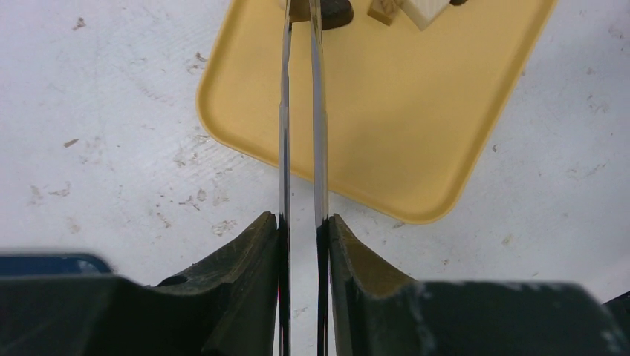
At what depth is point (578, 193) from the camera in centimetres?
27.3

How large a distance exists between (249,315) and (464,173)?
0.758ft

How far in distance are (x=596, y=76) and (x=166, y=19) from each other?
1.137ft

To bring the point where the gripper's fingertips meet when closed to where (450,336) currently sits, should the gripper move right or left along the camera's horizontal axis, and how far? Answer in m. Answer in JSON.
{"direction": "right", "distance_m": 0.018}

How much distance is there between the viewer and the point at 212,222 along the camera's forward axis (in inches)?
10.61

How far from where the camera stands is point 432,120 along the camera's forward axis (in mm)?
260

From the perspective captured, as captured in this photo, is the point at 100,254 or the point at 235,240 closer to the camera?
the point at 235,240

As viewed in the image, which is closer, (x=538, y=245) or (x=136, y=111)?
(x=136, y=111)

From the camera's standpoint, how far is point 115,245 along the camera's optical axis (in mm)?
271

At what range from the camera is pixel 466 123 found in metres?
0.261

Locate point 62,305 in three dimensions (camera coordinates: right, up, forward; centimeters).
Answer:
(-2.5, -1.3, 3.2)

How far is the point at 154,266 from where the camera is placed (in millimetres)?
274

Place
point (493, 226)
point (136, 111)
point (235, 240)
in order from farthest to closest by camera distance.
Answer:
point (493, 226)
point (136, 111)
point (235, 240)

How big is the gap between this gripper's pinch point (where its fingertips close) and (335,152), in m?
0.121

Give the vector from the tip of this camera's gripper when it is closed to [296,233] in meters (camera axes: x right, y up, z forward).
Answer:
(-0.009, -0.026, 0.123)

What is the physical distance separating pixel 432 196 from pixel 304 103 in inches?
5.14

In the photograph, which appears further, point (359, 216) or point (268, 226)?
point (359, 216)

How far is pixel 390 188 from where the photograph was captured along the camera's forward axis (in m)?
0.267

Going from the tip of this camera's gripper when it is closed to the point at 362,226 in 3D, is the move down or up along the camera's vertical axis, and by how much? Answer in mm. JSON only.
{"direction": "down", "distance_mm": 21}

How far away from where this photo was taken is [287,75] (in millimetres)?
251

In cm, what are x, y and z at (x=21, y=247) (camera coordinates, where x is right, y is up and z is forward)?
(-24.7, -5.5, 26.9)

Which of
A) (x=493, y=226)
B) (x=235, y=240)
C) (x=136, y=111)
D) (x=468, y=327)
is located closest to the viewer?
(x=468, y=327)

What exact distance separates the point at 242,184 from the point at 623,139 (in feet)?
1.053

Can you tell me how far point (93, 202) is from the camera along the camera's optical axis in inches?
10.45

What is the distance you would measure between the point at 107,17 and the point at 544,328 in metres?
0.314

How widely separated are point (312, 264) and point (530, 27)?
260 millimetres

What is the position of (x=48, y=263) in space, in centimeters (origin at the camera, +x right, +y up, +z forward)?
(-22.3, -6.9, 26.8)
